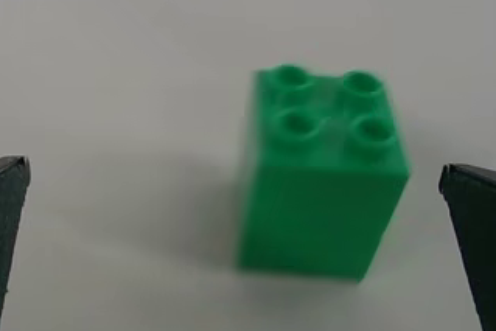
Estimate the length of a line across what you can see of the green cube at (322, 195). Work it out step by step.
Actual span ~ 4.9 cm
Edge pixels: (315, 275), (333, 77)
Apparent span = sqrt((333 - 315)**2 + (275 - 77)**2) = 199 px
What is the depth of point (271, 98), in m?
0.15
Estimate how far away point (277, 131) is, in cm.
13.5
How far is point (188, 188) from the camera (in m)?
0.16
